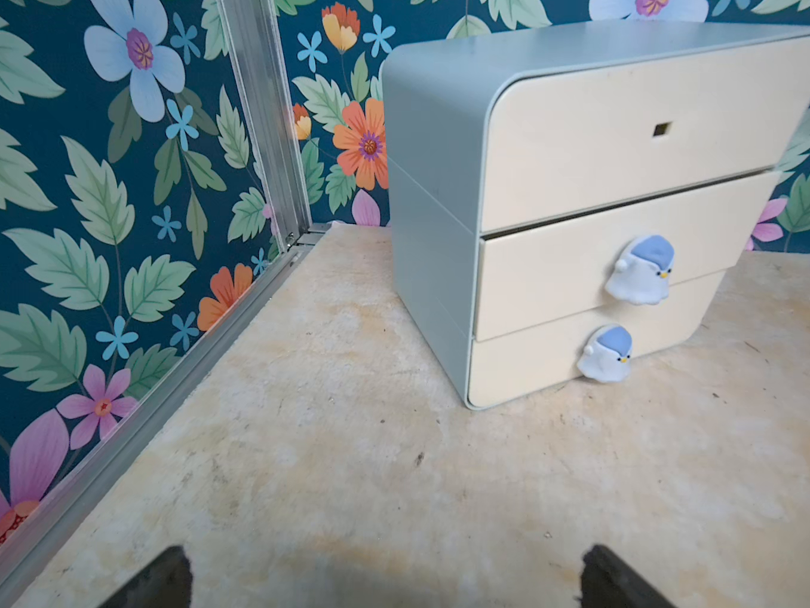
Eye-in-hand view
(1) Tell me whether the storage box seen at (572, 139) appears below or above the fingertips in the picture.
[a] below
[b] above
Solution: [b]
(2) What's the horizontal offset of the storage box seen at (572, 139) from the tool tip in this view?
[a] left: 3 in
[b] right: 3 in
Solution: [b]
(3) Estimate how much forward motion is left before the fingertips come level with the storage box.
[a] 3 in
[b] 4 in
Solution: [b]
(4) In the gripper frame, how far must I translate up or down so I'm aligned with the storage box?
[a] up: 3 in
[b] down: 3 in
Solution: [a]
